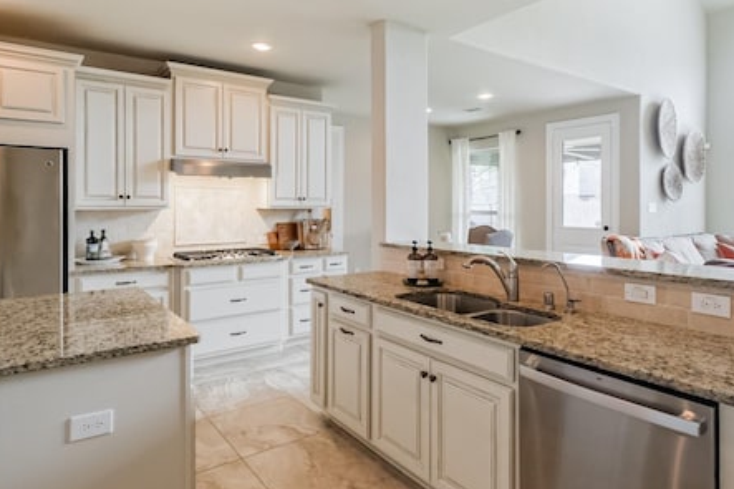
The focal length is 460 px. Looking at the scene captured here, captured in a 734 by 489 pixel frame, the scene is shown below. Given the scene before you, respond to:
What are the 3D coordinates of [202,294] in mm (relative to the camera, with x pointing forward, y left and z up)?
(3745, 1343, -393)

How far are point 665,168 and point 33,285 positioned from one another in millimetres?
6596

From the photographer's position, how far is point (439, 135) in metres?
7.58

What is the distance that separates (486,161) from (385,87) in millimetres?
4417

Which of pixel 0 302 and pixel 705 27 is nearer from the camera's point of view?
pixel 0 302

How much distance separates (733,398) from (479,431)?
0.89m

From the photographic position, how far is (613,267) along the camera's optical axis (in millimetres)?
2027

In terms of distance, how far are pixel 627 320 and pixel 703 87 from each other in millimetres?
6391

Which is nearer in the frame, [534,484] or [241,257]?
[534,484]

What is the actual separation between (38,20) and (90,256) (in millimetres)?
1732

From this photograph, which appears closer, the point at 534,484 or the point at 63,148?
the point at 534,484

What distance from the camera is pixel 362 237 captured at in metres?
6.53

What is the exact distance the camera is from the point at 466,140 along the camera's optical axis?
731 cm

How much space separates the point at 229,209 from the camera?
4.52 meters

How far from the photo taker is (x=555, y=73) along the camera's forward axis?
4443 millimetres

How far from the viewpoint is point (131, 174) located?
362cm

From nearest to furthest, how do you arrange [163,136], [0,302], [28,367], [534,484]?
1. [28,367]
2. [534,484]
3. [0,302]
4. [163,136]

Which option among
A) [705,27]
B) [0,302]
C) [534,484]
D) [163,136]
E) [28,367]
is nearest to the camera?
[28,367]

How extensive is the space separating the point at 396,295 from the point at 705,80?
265 inches

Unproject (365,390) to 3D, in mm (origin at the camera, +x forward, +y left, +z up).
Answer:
(2492, 10, -762)

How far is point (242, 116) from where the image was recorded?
13.5 feet

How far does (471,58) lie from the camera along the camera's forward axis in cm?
395

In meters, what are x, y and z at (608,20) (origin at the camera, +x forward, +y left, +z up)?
(4.92, -2.67, 2.49)
